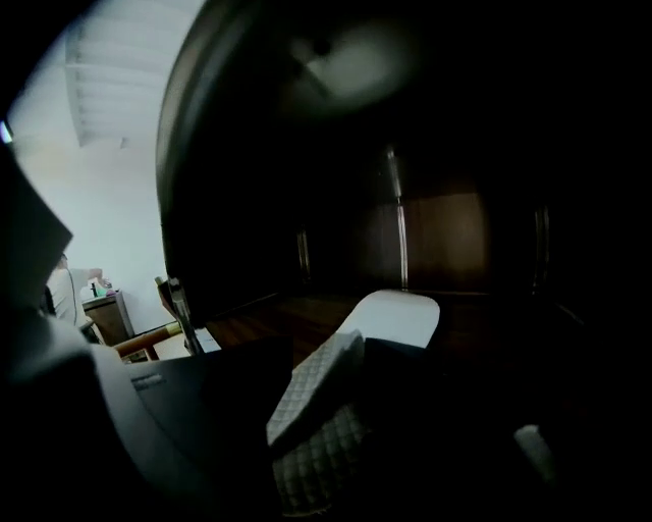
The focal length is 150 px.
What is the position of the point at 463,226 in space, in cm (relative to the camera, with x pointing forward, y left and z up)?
(28.2, -31.2, 7.9)

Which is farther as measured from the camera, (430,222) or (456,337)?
(430,222)

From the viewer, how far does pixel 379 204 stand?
15.53 inches

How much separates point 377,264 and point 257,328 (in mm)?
342

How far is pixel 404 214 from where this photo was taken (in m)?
0.359

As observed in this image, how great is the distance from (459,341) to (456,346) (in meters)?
0.011

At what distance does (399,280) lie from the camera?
39.3 centimetres

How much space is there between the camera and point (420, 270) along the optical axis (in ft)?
1.169

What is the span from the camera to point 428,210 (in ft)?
1.061

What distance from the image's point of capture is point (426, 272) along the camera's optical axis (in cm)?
34.8

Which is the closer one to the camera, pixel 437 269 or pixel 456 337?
pixel 456 337

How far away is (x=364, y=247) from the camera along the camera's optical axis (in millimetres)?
447

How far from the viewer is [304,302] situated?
37.3 centimetres

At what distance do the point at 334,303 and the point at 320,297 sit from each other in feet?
0.217

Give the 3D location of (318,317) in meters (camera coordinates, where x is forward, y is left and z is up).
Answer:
(0.280, 0.016, -0.106)

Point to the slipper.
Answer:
[398,312]

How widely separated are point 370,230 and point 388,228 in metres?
0.054
